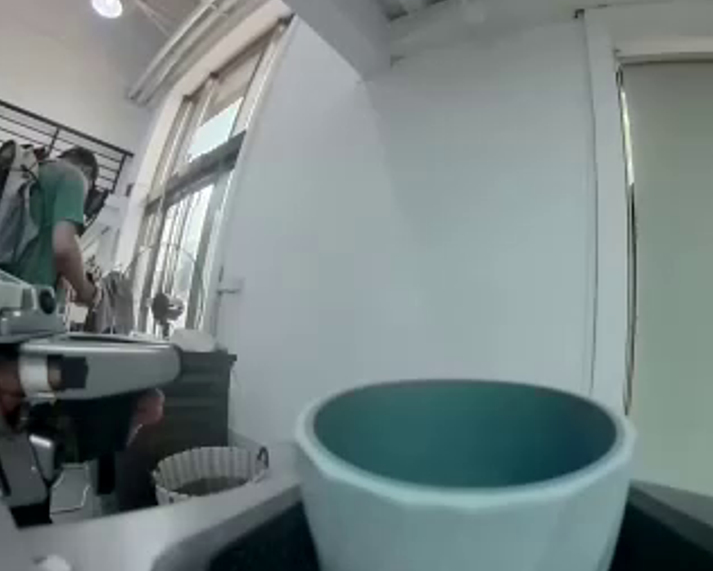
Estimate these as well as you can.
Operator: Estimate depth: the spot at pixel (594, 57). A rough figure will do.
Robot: About 39 inches
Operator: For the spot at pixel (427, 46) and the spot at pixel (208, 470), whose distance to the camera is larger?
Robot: The spot at pixel (427, 46)
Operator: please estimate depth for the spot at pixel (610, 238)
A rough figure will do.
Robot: About 33 inches
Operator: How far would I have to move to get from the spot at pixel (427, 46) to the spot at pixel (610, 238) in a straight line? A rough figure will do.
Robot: About 54 inches
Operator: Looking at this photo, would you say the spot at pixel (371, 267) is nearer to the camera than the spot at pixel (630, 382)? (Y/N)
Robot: N
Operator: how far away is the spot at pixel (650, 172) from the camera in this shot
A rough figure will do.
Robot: About 37 inches
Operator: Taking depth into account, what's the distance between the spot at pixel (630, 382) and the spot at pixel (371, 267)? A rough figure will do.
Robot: About 44 inches
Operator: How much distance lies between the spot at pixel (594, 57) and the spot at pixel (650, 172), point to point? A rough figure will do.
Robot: About 20 inches
